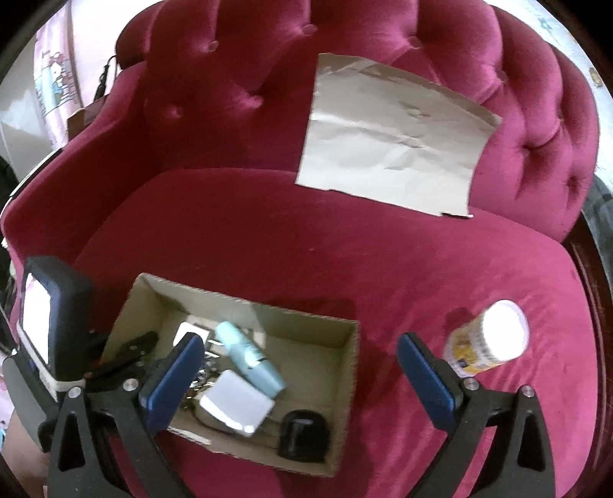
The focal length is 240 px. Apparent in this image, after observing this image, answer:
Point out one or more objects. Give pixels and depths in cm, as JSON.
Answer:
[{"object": "white-lidded round container", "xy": [487, 343], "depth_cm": 14.2}]

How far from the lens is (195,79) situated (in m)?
0.314

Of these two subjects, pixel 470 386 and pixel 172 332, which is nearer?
pixel 470 386

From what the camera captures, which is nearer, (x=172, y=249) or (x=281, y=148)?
(x=172, y=249)

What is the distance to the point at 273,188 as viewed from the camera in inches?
14.51

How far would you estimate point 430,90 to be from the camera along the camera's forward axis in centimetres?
22.9

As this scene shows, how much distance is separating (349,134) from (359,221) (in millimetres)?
148

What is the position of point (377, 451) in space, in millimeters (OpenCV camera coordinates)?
(70, 170, 157)

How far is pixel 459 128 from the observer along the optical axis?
26.4 cm

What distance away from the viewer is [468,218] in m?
0.321

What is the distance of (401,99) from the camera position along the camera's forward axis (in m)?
0.261

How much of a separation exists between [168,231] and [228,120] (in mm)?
238

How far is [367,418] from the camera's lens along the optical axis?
178mm

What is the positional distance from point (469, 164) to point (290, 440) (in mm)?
461

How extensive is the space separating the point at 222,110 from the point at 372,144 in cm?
28.3

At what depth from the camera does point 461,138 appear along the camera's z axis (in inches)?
10.87

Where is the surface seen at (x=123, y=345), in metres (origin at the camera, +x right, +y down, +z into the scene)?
(-0.171, 0.076, 0.168)
